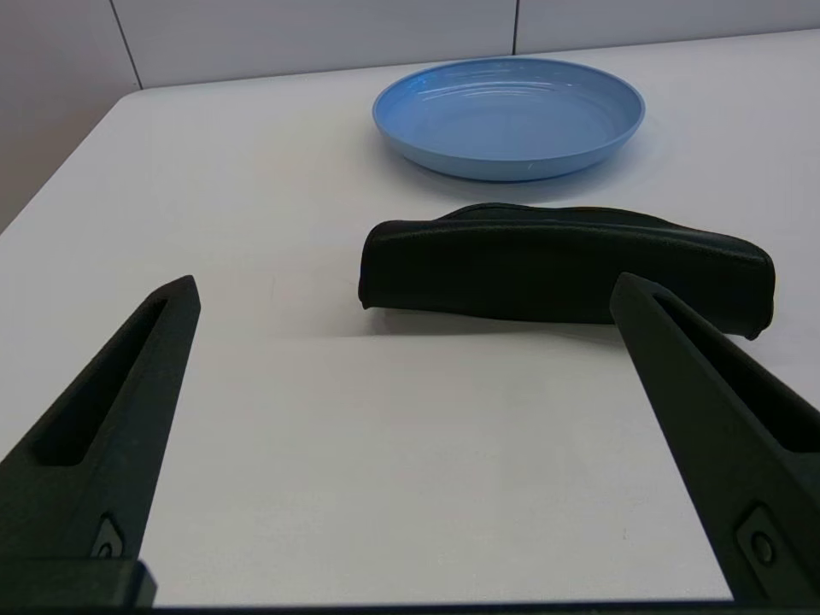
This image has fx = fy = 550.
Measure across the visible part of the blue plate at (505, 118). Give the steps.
Real size: about 19.5 cm
Opposite edges: (375, 119), (641, 119)
Apparent size = 641 - 375 = 266 px
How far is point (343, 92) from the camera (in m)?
0.534
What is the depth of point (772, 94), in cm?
45.4
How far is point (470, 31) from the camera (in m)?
0.563
